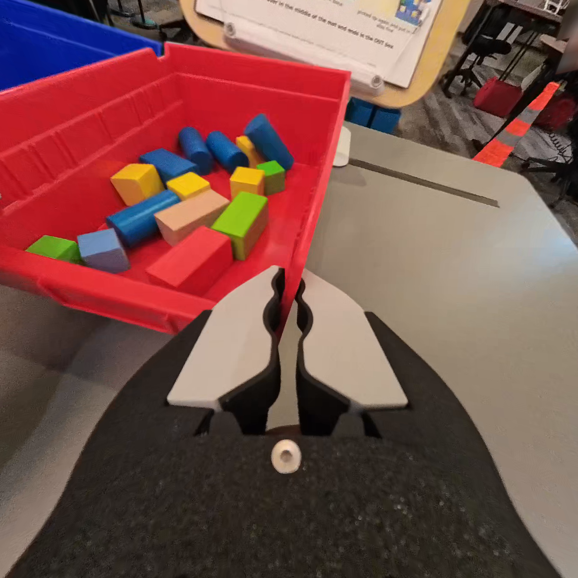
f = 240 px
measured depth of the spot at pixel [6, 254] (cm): 13.7
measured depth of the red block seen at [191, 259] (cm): 17.9
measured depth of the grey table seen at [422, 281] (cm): 32.2
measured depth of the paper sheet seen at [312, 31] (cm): 30.1
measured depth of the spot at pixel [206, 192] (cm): 23.1
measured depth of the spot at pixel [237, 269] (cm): 21.4
